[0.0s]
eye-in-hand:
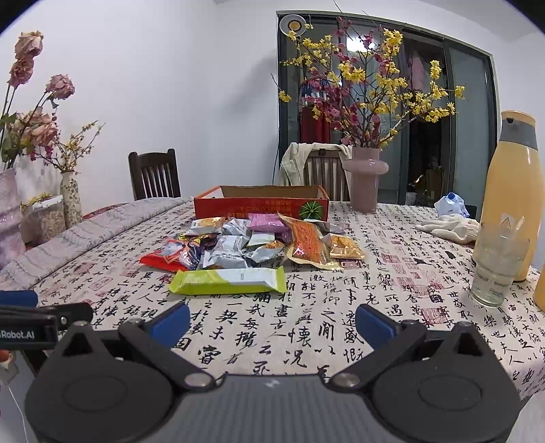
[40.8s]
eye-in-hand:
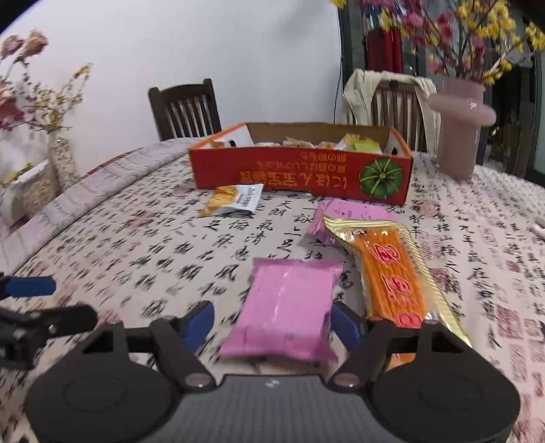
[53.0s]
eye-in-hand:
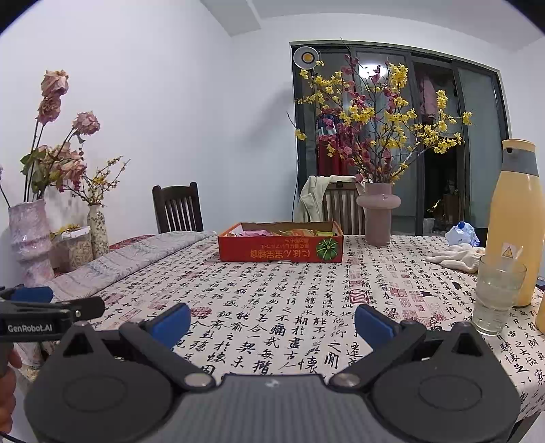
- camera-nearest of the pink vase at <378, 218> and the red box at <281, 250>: the red box
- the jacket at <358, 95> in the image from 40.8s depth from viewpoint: 986 mm
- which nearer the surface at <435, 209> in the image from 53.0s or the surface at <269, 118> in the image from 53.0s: the surface at <269, 118> in the image from 53.0s
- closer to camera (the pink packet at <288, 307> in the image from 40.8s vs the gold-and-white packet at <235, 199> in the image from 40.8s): the pink packet
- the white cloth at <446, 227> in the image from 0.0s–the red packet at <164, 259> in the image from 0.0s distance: 622 mm
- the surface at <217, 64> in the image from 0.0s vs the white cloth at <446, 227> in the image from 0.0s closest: the white cloth at <446, 227> in the image from 0.0s
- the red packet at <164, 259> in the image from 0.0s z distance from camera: 381 mm
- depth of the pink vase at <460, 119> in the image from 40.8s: 325 mm
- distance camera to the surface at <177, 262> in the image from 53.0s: 678 mm
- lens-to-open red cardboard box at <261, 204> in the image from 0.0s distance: 588 mm
